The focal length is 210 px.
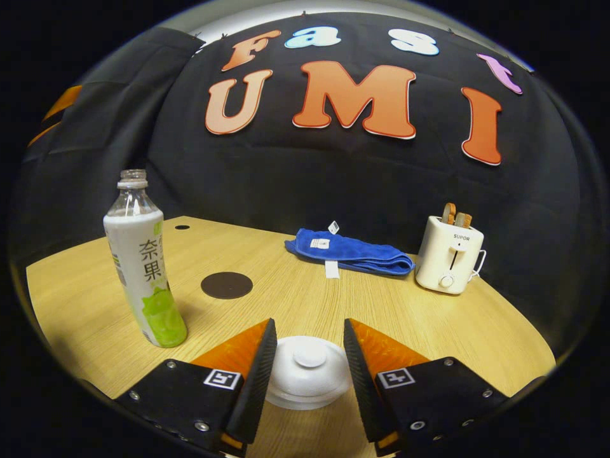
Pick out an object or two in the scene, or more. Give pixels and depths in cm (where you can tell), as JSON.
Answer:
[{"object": "water bottle", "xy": [143, 267]}, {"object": "towel", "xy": [353, 252], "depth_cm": 45.0}, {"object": "teacup lid", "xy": [305, 374], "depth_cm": 9.3}, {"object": "toaster", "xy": [449, 254], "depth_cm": 30.2}, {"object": "coaster", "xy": [227, 285], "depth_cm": 31.1}]

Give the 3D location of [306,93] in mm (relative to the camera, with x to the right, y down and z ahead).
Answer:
(3, -469, 492)

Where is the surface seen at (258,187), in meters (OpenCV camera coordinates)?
(-0.144, -0.148, 0.613)

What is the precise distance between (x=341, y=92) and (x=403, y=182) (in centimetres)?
35.0

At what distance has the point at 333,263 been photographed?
0.429m

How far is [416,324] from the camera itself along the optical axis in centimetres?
23.6

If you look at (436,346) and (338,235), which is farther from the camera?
(338,235)

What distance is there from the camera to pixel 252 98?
546 mm

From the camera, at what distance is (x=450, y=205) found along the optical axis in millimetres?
370

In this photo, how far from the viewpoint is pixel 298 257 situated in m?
0.463

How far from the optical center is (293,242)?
51.1 cm

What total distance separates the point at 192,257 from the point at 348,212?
16.62 inches

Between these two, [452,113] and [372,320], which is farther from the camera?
[452,113]

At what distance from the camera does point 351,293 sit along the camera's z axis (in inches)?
12.82

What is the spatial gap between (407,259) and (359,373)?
365 mm

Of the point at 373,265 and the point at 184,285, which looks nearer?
the point at 184,285

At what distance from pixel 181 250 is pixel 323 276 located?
13.61 inches

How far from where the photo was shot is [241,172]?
2.022ft
